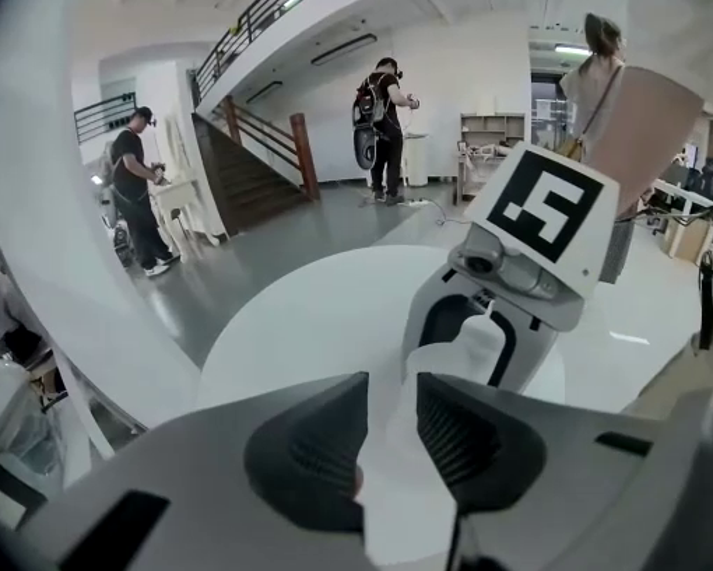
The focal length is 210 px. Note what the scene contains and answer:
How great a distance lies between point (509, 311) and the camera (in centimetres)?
12.2

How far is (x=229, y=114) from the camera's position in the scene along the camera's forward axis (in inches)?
94.38

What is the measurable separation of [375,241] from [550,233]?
1.370 m

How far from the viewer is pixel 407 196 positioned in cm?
218.8

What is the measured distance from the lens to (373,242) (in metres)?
1.423

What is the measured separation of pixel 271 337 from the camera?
0.324 m

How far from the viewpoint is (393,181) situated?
203.5 centimetres

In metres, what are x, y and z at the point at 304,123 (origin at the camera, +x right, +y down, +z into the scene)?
(-0.676, -1.903, 2.130)

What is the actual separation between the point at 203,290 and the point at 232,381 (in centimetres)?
133.6

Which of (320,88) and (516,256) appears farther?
(320,88)

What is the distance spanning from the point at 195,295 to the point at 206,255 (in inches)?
26.90

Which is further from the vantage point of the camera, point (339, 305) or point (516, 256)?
point (339, 305)

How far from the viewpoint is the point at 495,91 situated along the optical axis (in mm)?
1617

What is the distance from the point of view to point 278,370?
279mm

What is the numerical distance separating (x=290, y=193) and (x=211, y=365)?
2830mm

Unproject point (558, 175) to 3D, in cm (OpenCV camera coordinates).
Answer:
(11.3, -6.3, 7.9)

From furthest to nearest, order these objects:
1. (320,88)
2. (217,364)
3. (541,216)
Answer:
(320,88)
(217,364)
(541,216)

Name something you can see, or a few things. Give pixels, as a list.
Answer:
- white lid (467, 353)
